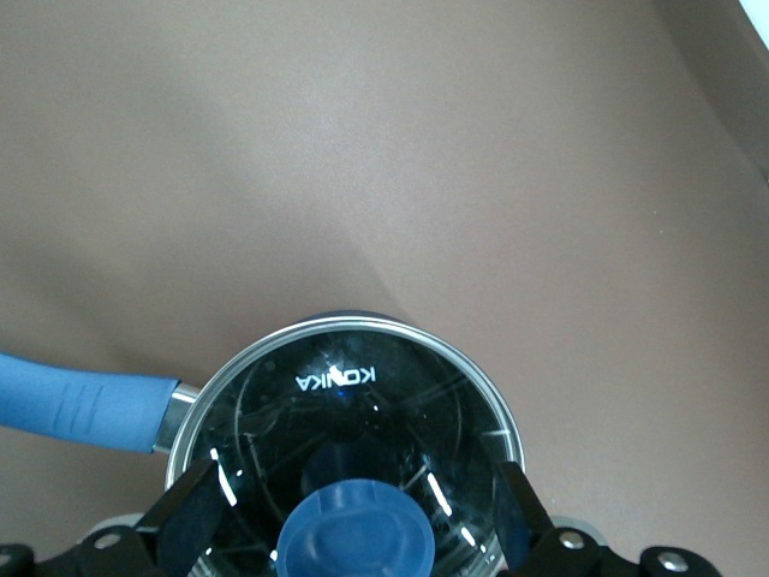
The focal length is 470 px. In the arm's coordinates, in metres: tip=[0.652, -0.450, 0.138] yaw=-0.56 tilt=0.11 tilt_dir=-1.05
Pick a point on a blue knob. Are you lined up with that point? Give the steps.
Blue knob: pixel (356, 535)
Spot straight below the gripper: (354, 407)
Error right in the image ≈ -0.002 m
Error up in the image ≈ -0.037 m
Image right, in the arm's axes = (cos(yaw), sin(yaw)) = (cos(-0.56), sin(-0.56)) = (0.847, -0.531)
Image up, in the arm's axes = (-sin(yaw), cos(yaw)) = (0.531, 0.847)
Move = error right × image right + error up × image up = -0.002 × (0.847, -0.531) + (-0.037) × (0.531, 0.847) = (-0.021, -0.030) m
Target = tip + move = (0.652, -0.450) + (-0.021, -0.030) = (0.631, -0.480) m
Distance to move = √((-0.021)² + (-0.030)²) = 0.037 m
Lined up (within 0.02 m)? 0.037 ≥ 0.02, so no
